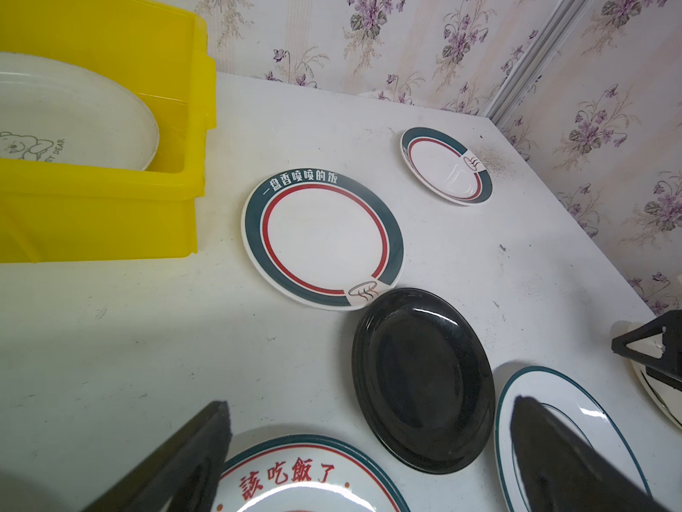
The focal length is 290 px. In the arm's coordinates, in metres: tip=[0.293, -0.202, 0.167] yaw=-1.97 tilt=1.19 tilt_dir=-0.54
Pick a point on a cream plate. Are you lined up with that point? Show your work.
Cream plate: at (296, 473)
Spot straight below the gripper: (297, 468)
Error right in the image ~ 0.000 m
Error up in the image ~ -0.003 m
Image right, in the arm's axes = (cos(yaw), sin(yaw)) = (cos(-1.97), sin(-1.97)) = (-0.389, -0.921)
Image up, in the arm's axes = (-sin(yaw), cos(yaw)) = (0.921, -0.389)
Move = error right * image right + error up * image up = 0.000 * (-0.389, -0.921) + (-0.003) * (0.921, -0.389) = (-0.003, 0.001) m
Goal = tip + move = (0.293, -0.202) + (-0.003, 0.001) = (0.290, -0.201) m
Length of the move = sqrt((-0.003)**2 + 0.001**2) = 0.003 m
Lined up (within 0.02 m)? 0.003 < 0.02, so yes
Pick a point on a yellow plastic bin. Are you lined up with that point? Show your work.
Yellow plastic bin: at (43, 212)
Spot straight below the gripper: (297, 468)
Error right in the image ~ -0.185 m
Error up in the image ~ 0.113 m
Image right, in the arm's axes = (cos(yaw), sin(yaw)) = (cos(-1.97), sin(-1.97)) = (-0.389, -0.921)
Image up, in the arm's axes = (-sin(yaw), cos(yaw)) = (0.921, -0.389)
Move = error right * image right + error up * image up = -0.185 * (-0.389, -0.921) + 0.113 * (0.921, -0.389) = (0.176, 0.126) m
Goal = tip + move = (0.293, -0.202) + (0.176, 0.126) = (0.469, -0.076) m
Length of the move = sqrt(0.176**2 + 0.126**2) = 0.216 m
Lined up (within 0.02 m)? 0.216 >= 0.02, so no
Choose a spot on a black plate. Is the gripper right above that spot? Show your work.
Black plate: at (423, 381)
Spot straight below the gripper: (297, 468)
Error right in the image ~ 0.111 m
Error up in the image ~ 0.066 m
Image right, in the arm's axes = (cos(yaw), sin(yaw)) = (cos(-1.97), sin(-1.97)) = (-0.389, -0.921)
Image up, in the arm's axes = (-sin(yaw), cos(yaw)) = (0.921, -0.389)
Move = error right * image right + error up * image up = 0.111 * (-0.389, -0.921) + 0.066 * (0.921, -0.389) = (0.018, -0.128) m
Goal = tip + move = (0.293, -0.202) + (0.018, -0.128) = (0.311, -0.330) m
Length of the move = sqrt(0.018**2 + (-0.128)**2) = 0.129 m
Lined up (within 0.02 m)? 0.129 >= 0.02, so no
